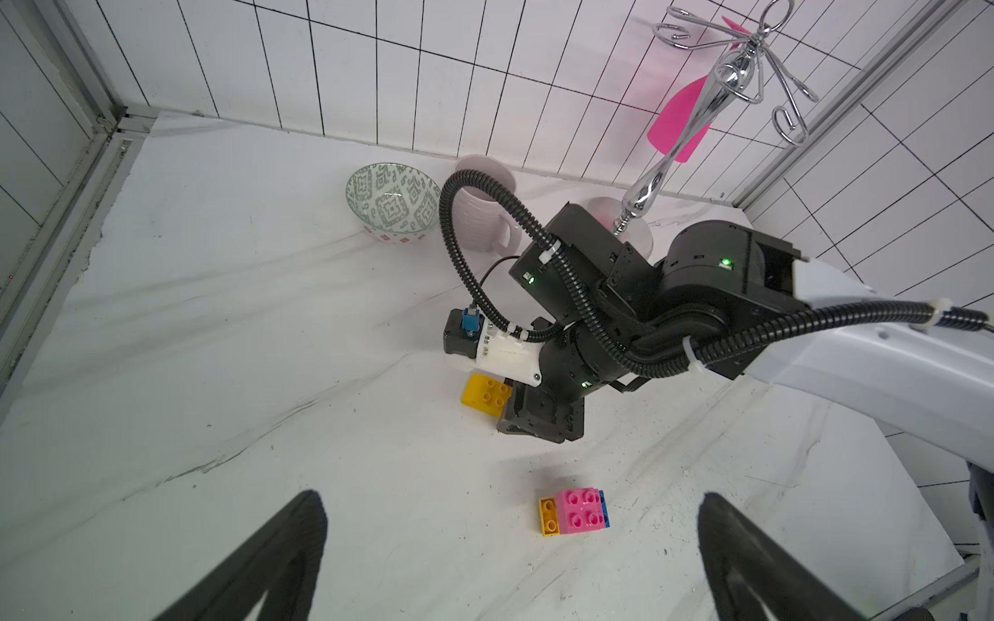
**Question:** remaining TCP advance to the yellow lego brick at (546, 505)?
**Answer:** 171 millimetres.

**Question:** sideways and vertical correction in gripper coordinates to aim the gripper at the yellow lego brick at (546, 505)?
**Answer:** 33 millimetres to the right, 237 millimetres down.

